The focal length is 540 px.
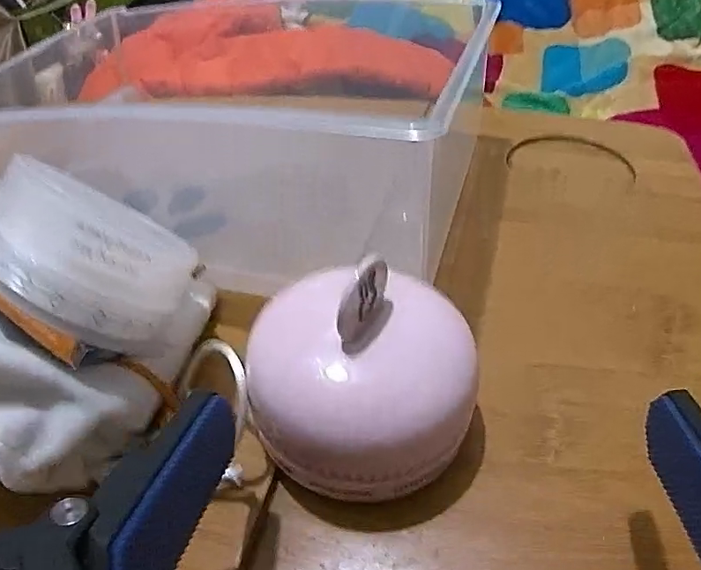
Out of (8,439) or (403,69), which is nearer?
(8,439)

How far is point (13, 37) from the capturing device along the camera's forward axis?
5.010 feet

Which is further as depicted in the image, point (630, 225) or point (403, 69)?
point (403, 69)

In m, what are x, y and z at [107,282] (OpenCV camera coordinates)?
(-0.059, 0.000, 0.123)

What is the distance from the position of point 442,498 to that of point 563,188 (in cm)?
17.0

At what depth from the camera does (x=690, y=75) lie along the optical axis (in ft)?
1.711

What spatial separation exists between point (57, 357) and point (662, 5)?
0.788 metres

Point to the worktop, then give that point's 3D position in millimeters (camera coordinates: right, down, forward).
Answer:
(580, 334), at (78, 18, 175)

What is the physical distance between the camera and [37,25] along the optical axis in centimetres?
150.9

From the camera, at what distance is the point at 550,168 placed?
10.24 inches

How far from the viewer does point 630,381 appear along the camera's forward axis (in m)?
0.157

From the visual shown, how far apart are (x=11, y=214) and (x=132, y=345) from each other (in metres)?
0.047

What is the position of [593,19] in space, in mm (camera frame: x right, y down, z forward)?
(333, -374, 645)

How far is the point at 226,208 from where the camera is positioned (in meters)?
0.178

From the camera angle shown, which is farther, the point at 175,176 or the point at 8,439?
the point at 175,176

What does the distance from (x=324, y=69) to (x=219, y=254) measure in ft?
0.493

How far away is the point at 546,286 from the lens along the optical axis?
19.5cm

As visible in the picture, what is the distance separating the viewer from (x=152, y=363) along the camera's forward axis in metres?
0.147
